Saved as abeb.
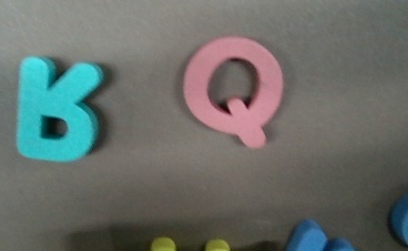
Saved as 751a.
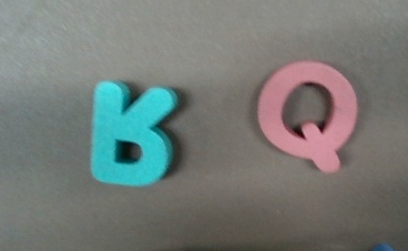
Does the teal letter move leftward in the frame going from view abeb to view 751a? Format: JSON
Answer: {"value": "no"}
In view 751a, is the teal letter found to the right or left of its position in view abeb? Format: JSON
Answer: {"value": "right"}
